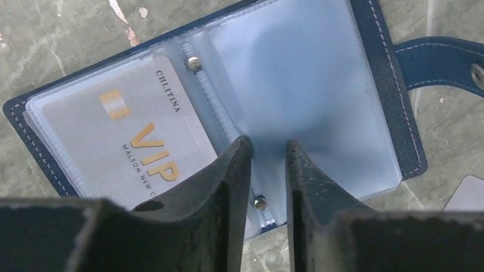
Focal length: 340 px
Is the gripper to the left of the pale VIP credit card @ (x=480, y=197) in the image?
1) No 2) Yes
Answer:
2
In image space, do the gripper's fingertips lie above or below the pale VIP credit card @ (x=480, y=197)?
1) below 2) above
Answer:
2
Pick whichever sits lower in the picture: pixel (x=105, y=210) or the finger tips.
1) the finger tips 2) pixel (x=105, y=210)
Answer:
2
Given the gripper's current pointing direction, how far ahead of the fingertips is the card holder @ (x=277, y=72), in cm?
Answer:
1.7 cm
